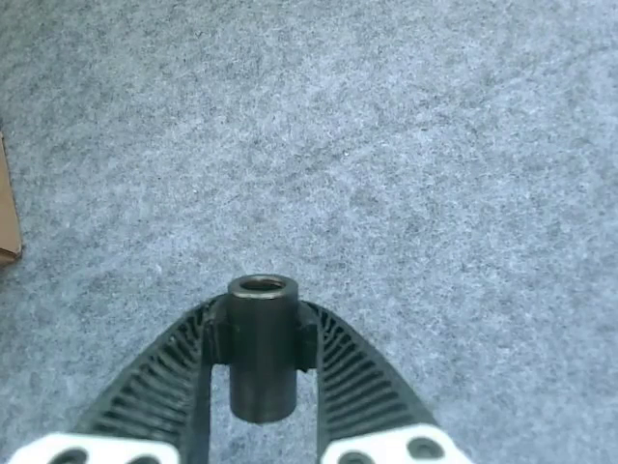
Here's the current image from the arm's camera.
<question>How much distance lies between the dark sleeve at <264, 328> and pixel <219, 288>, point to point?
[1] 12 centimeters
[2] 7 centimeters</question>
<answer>2</answer>
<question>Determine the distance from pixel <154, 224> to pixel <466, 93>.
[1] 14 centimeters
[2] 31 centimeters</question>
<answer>1</answer>
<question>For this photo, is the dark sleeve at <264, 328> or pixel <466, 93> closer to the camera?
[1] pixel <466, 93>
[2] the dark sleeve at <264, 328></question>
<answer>2</answer>
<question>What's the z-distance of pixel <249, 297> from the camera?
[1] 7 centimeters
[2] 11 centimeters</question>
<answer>2</answer>
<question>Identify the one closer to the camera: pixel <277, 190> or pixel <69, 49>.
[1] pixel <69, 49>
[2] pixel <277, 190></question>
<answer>2</answer>
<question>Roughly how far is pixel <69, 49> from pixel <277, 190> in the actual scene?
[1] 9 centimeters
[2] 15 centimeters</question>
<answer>2</answer>
